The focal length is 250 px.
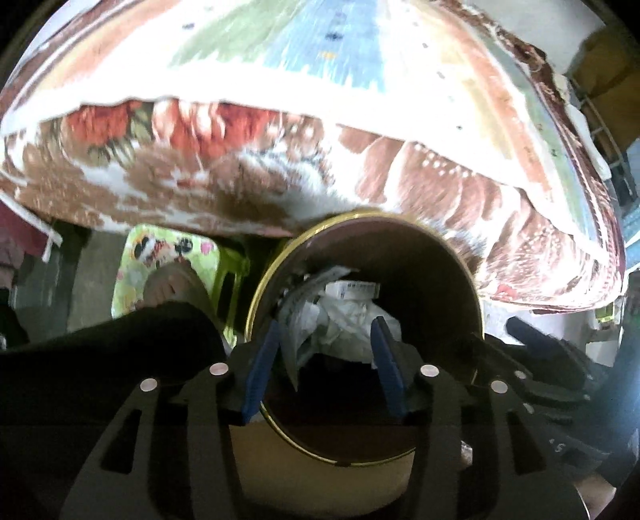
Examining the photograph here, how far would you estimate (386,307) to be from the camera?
375 millimetres

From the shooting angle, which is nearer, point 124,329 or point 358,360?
point 124,329

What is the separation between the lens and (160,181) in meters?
0.208

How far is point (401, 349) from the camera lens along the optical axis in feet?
0.297

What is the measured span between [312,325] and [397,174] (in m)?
0.217

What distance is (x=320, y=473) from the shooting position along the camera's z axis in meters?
0.186

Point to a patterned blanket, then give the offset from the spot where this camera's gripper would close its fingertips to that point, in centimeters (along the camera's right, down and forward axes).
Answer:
(279, 132), offset (-3.4, -13.6, 3.7)

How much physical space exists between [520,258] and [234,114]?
1.231 ft

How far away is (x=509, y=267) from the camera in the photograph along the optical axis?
0.926 ft

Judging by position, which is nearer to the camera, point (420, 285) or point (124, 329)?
point (124, 329)

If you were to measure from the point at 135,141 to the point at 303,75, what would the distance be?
0.164m

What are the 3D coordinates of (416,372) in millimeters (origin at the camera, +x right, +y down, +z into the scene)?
(33, 38, 77)

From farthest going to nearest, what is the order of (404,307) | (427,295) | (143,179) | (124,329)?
(404,307)
(427,295)
(143,179)
(124,329)

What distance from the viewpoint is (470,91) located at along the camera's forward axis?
23.9cm

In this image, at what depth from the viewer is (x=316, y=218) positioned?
9.84 inches

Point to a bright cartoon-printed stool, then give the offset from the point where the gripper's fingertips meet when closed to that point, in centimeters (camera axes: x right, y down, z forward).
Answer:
[132,256], offset (-37.1, -5.1, 24.0)

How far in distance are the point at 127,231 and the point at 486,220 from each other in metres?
0.662

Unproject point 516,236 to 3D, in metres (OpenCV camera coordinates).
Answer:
(0.240, -0.035, 0.237)

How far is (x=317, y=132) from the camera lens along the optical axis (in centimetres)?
17.0

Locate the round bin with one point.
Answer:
(467, 280)
